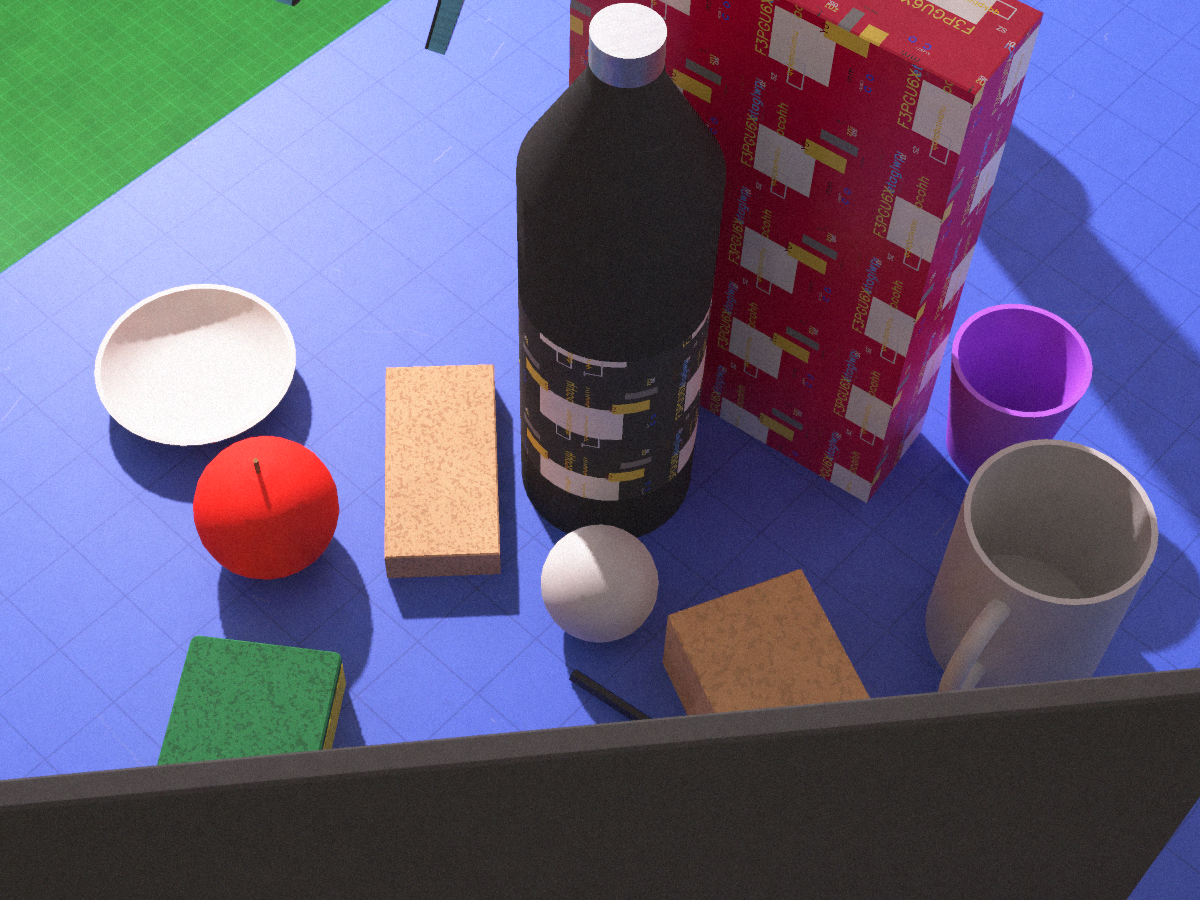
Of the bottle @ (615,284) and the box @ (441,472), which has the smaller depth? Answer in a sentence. Of the bottle @ (615,284) and the box @ (441,472), the one in front from the camera's view is the bottle.
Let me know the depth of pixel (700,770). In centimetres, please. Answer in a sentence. From the viewpoint of this photo, pixel (700,770) is 46.7 cm away.
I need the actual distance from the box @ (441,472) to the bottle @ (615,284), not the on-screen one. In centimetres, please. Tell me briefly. Straight-line distance, the box @ (441,472) to the bottle @ (615,284): 20.8 cm.
